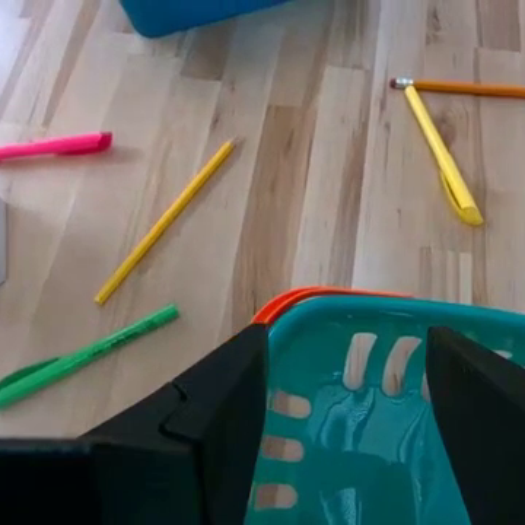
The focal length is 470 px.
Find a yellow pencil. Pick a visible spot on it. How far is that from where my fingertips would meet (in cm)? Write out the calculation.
Where the fingertips would meet: at (356, 349), depth ≈ 11.0 cm
Yellow pencil: at (174, 210), depth ≈ 36.7 cm
Ahead = object depth - fingertip depth = 36.7 - 11.0 = 25.7 cm
Right of the fingertips ≈ -11.7 cm
Down from the fingertips ≈ -6.3 cm
Total distance = √(ahead² + right² + down²) = √(25.7² + (-11.7)² + (-6.3)²) = 28.9 cm
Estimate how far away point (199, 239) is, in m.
0.363
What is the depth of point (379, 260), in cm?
35.8
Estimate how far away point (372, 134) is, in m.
0.397
